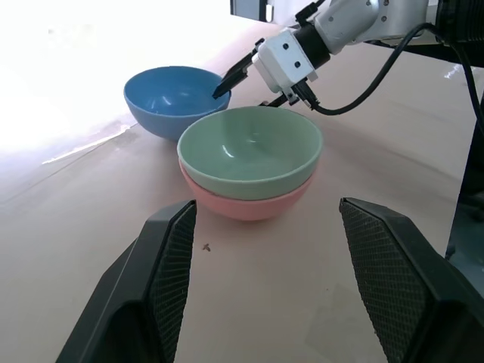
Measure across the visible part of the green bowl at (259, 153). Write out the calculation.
Physical span ≈ 12.5 cm
Edge pixels: (178, 153), (320, 153)
Apparent span = 320 - 178 = 142 px
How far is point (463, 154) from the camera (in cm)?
36.6
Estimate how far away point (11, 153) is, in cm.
36.9
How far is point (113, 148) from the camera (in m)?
0.370
